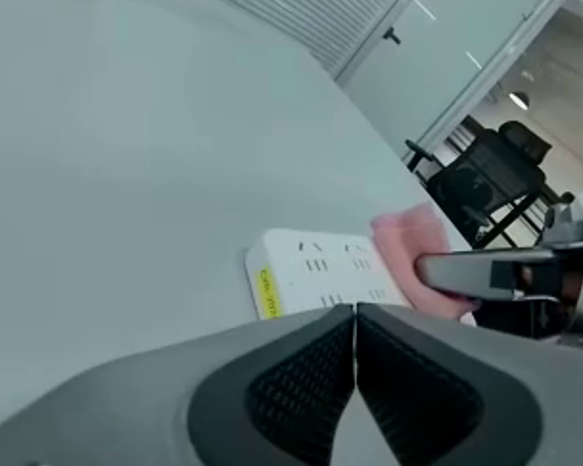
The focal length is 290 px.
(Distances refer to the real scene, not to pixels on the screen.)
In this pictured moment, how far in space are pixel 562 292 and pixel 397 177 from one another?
0.374 m

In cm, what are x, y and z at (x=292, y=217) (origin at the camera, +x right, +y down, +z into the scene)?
(0.1, -1.3, 25.7)

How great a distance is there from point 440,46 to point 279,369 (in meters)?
1.704

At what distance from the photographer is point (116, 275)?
14.9cm

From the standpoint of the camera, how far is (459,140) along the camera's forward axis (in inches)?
76.54

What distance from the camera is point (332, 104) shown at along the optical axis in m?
0.571

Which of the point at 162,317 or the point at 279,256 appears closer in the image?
the point at 162,317

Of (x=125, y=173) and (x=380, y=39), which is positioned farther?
(x=380, y=39)

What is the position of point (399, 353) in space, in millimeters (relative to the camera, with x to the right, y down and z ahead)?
(32, 39, 85)

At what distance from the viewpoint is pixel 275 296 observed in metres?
0.167

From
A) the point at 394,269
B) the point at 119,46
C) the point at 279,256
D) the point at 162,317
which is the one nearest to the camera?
the point at 162,317

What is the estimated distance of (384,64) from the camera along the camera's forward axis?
1207 mm

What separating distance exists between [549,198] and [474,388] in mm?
1916

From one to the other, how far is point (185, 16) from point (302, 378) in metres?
0.605

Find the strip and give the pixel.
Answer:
(309, 273)

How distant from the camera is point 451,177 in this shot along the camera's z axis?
1557 millimetres

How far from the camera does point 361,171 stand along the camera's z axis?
407 mm

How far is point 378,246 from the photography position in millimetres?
234
